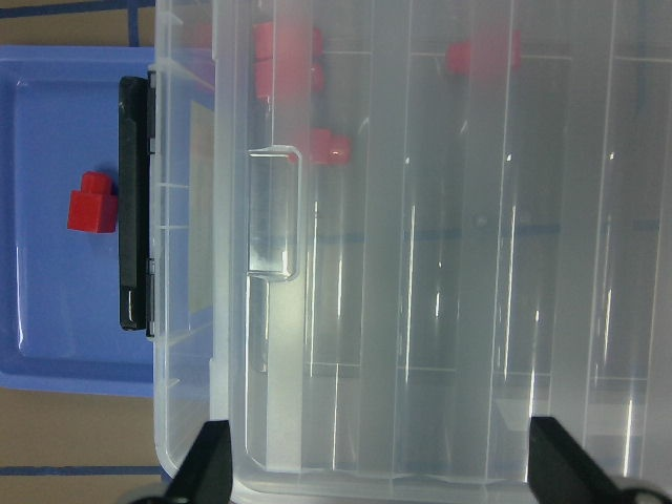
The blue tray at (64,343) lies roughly 44.1 cm from the fingertips.
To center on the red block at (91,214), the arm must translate left.
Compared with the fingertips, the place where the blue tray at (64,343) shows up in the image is higher.
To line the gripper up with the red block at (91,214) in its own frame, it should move 24.1 cm left and 6.1 cm up.
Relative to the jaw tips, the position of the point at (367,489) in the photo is lower.
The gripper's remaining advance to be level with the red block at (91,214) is 29.3 cm.
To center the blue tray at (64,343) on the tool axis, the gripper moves 29.2 cm left and 7.1 cm down.
